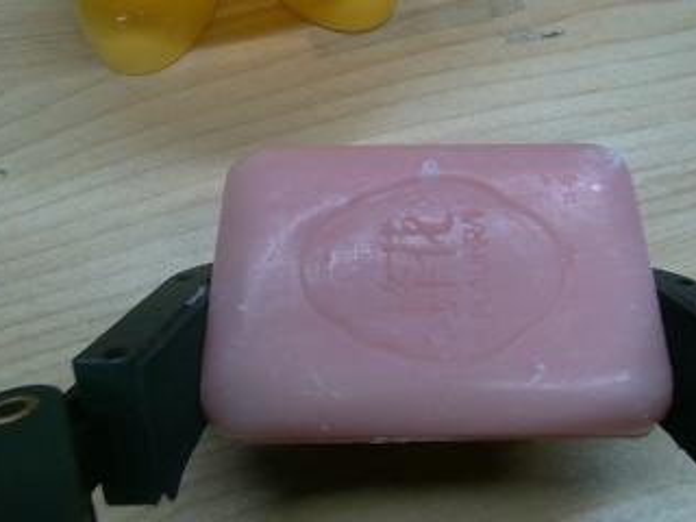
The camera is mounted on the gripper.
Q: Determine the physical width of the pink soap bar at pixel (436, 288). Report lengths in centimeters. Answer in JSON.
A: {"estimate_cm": 4.7}
